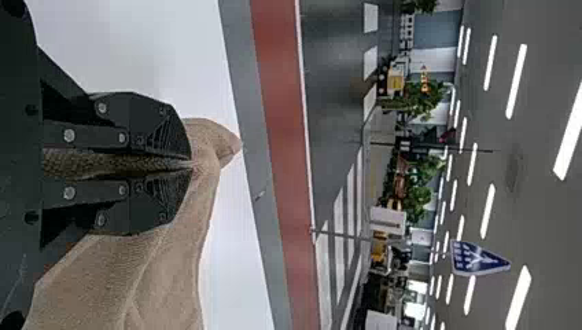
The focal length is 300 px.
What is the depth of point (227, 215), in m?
0.50
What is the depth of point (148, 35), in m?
0.33
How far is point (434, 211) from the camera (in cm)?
1331.2
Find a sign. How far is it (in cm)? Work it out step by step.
Location: (475, 261)
Edge pixels: (452, 258), (504, 258)
Size in pixels = 504 - 452 = 52 px
Physical size ≈ 47.3 cm
Depth = focal length * physical size / size in pixels = 300 * 47.3 / 52 = 272.9 cm
